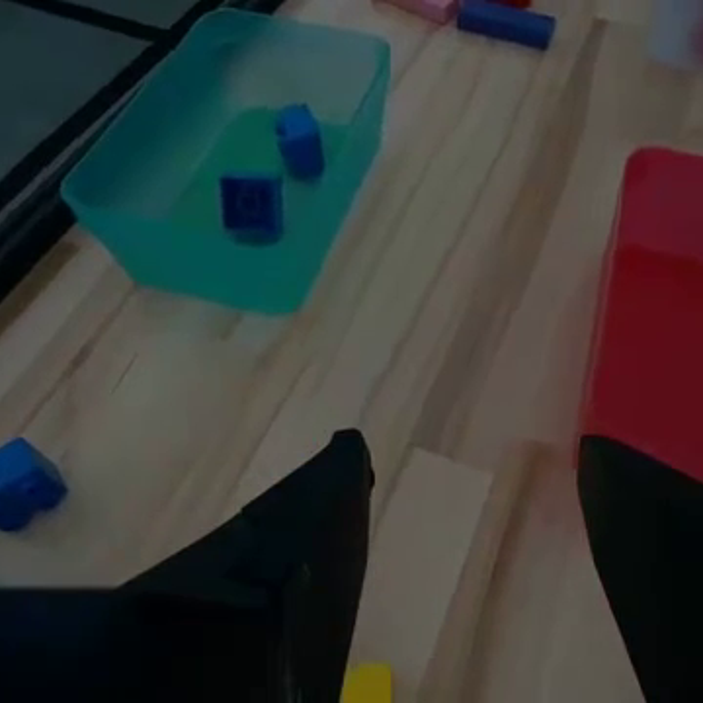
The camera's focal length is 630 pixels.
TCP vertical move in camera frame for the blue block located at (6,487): down
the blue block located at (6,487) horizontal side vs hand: left
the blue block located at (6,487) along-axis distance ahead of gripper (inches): 5.4
